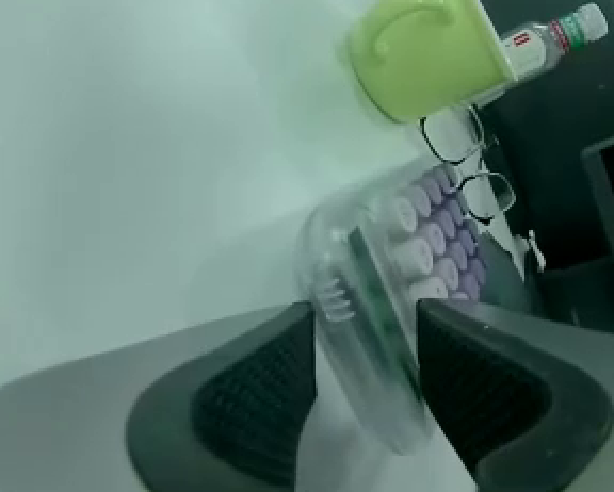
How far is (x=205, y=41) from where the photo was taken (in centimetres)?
10.6

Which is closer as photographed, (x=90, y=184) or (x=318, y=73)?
(x=90, y=184)

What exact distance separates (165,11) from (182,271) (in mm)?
91

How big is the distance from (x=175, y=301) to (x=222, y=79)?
0.260 ft

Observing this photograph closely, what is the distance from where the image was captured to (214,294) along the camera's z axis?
99 millimetres

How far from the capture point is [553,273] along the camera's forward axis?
38.4 cm

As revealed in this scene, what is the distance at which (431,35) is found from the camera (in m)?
0.136

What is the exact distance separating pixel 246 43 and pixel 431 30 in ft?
0.322

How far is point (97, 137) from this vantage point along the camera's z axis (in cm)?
7.9

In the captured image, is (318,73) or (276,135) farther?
(318,73)

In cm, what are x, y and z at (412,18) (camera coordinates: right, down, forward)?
(5.4, -11.9, 13.5)

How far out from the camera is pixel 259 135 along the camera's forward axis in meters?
0.119

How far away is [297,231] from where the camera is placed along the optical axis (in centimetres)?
12.6

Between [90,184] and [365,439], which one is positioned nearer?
[90,184]

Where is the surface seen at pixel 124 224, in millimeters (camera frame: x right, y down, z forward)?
(-48, -4, 84)

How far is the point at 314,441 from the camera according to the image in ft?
0.371

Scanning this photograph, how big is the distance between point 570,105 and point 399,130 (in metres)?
0.333
